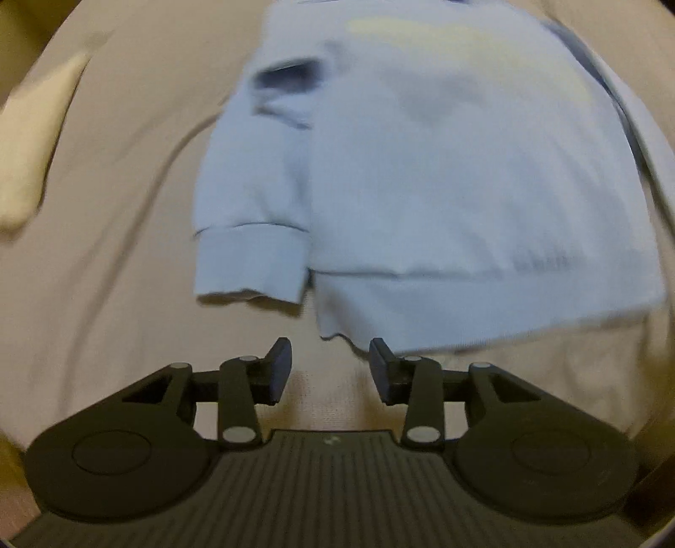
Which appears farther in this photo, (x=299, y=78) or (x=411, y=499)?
(x=299, y=78)

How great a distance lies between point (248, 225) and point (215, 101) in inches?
5.73

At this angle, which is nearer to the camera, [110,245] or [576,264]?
[576,264]

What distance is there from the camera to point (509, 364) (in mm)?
182

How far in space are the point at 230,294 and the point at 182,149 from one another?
0.471 ft

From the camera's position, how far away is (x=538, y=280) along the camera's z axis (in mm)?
183

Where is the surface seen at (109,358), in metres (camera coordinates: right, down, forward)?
(-0.180, 0.073, 0.202)

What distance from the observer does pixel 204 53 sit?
0.876 feet

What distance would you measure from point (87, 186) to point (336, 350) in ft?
0.96

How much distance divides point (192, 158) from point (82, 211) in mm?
135

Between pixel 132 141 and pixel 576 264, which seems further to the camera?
pixel 132 141

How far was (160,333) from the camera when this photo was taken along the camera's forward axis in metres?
0.21

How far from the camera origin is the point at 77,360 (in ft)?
0.64

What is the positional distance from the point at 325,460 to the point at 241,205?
0.600ft

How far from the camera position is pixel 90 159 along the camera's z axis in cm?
25.1

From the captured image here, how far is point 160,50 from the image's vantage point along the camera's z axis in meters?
0.28

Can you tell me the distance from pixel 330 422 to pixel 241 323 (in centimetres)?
8.9

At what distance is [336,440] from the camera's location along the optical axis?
6.0 cm

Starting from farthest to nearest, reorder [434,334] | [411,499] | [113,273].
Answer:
[113,273] → [434,334] → [411,499]

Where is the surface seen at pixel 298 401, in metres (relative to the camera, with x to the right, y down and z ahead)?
(-0.021, 0.085, 0.187)

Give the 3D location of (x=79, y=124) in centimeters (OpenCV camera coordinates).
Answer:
(-31.6, -18.1, 26.7)

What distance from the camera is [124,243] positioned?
22.9 cm

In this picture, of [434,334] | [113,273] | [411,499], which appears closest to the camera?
[411,499]
